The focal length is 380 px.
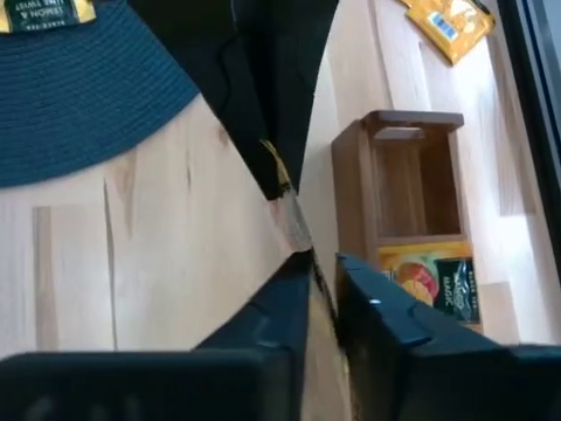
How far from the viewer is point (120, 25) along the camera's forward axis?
10.89 inches

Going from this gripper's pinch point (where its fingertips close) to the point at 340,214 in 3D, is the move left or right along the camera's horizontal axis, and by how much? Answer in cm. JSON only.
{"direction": "right", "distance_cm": 3.1}

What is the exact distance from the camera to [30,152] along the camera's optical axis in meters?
0.25

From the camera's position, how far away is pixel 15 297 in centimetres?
23.7

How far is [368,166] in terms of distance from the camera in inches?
9.87

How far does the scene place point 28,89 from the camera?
0.26 m

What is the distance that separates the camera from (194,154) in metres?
0.28

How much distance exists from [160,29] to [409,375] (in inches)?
3.16

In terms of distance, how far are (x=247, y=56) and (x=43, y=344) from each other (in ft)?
0.77

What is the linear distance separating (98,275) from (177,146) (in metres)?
0.10

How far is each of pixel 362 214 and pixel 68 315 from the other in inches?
7.77

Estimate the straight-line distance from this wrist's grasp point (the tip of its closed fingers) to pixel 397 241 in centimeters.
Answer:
16.6

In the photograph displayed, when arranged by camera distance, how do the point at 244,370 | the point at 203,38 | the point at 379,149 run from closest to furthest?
the point at 244,370 < the point at 203,38 < the point at 379,149

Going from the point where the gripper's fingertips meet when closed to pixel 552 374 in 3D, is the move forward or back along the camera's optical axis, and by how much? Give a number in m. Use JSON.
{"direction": "back", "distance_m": 0.075}

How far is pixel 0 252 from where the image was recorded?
239 mm

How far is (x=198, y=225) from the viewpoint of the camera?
268mm

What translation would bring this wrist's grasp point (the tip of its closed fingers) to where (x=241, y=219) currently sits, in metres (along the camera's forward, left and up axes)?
(0.166, 0.041, 0.012)

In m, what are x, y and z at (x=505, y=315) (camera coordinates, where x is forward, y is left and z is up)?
(0.307, -0.186, -0.086)

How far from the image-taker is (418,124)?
24.9 cm

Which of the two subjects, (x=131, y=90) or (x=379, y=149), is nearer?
(x=131, y=90)

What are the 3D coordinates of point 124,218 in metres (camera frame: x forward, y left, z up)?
(0.258, 0.104, -0.005)

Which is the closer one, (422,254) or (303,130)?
(303,130)

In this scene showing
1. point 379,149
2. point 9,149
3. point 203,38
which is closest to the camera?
point 203,38

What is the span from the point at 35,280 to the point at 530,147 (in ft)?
1.34

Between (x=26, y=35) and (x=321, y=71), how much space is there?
0.21 metres

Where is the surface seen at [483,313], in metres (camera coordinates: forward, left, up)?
(0.303, -0.165, -0.084)

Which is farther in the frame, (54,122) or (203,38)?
(54,122)
